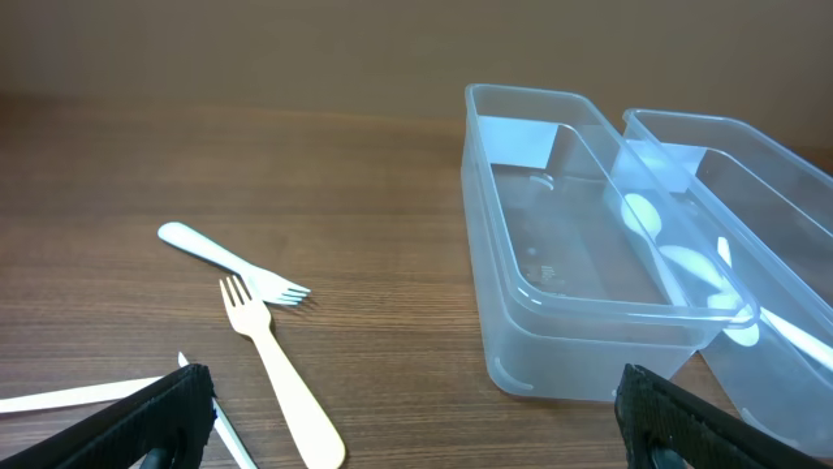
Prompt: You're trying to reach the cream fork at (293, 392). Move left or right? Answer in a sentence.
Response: The side of the gripper that the cream fork at (293, 392) is on is the left.

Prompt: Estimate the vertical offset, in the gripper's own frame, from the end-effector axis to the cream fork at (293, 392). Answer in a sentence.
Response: The up/down offset of the cream fork at (293, 392) from the tool axis, in the tool frame, is 12.7 cm down.

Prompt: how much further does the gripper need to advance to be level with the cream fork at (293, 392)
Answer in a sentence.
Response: In the pointing direction, the distance still to close between the jaws and the cream fork at (293, 392) is 11.8 cm.

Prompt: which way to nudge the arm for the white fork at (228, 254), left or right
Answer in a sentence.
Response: Compared with the jaws, the white fork at (228, 254) is off to the left.

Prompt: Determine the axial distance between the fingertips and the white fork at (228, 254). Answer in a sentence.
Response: Measured along the approach axis, the fingertips are short of the white fork at (228, 254) by 23.2 cm.

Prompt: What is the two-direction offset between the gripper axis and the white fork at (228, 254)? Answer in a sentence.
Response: The sideways and vertical offset from the gripper's axis to the white fork at (228, 254) is 15.4 cm left and 9.3 cm down.

